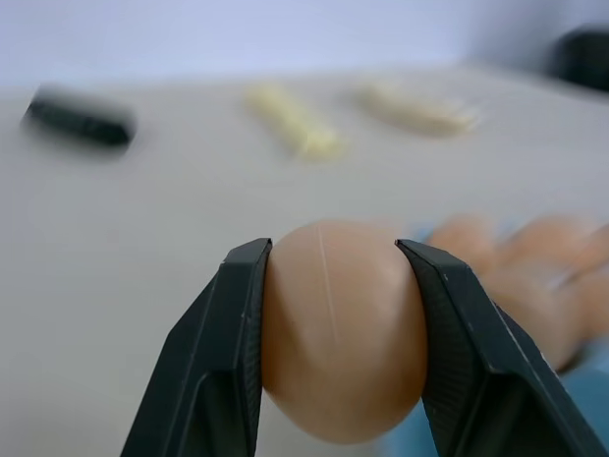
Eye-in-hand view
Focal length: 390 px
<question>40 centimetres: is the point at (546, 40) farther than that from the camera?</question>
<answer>yes</answer>
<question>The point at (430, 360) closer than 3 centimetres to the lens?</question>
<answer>no</answer>
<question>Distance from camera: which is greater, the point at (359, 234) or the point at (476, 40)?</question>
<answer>the point at (476, 40)</answer>
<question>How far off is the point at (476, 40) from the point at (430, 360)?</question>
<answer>About 91.7 centimetres.</answer>
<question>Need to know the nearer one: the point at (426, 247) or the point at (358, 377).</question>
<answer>The point at (358, 377) sits closer.</answer>
